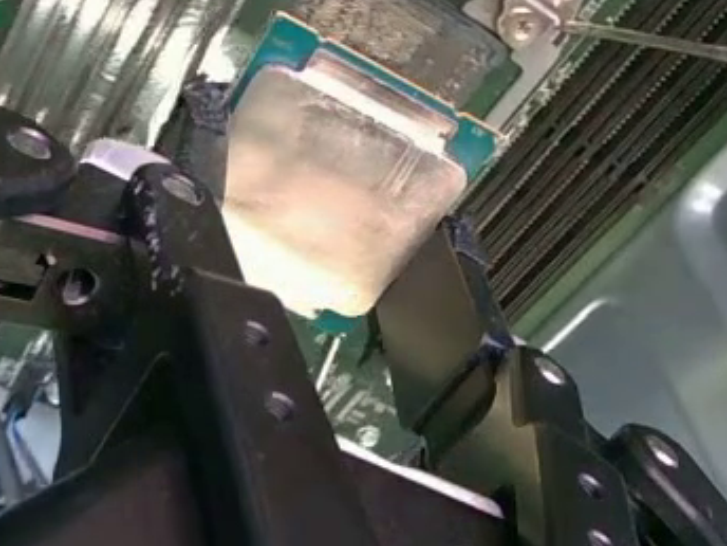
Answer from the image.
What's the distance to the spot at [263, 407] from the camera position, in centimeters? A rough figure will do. About 8 cm from the camera.
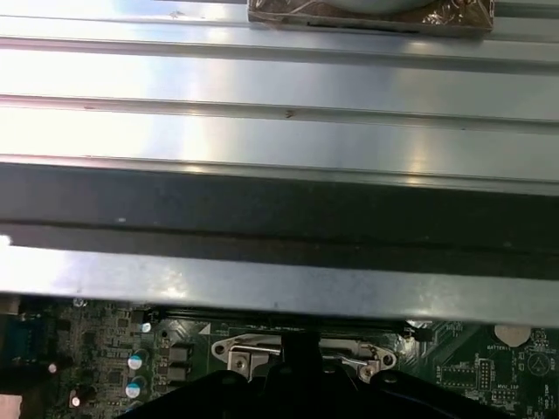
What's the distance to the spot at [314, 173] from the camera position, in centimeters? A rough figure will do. About 23 cm from the camera.
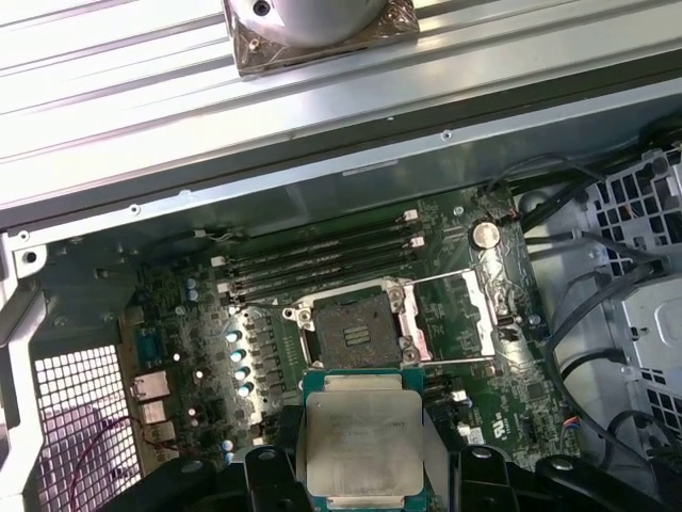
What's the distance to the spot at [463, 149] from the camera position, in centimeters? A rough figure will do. About 20 cm from the camera.
